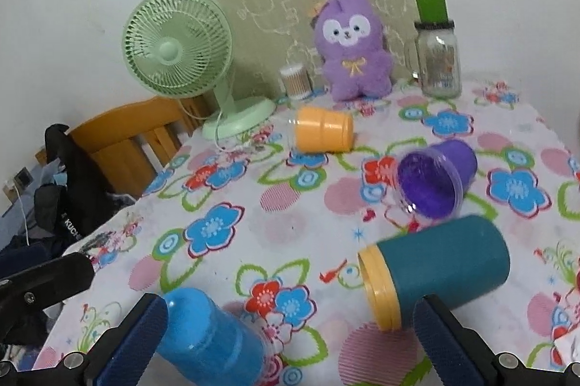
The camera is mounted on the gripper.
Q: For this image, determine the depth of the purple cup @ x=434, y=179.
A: As far as I can tell, the purple cup @ x=434, y=179 is 11.6 inches from the camera.
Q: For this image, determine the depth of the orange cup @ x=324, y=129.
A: As far as I can tell, the orange cup @ x=324, y=129 is 15.0 inches from the camera.
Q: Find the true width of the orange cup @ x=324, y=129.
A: The span of the orange cup @ x=324, y=129 from edge to edge is 3.1 inches.
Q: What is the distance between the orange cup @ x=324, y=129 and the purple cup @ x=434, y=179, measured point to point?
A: distance from the orange cup @ x=324, y=129 to the purple cup @ x=434, y=179 is roughly 6.2 inches
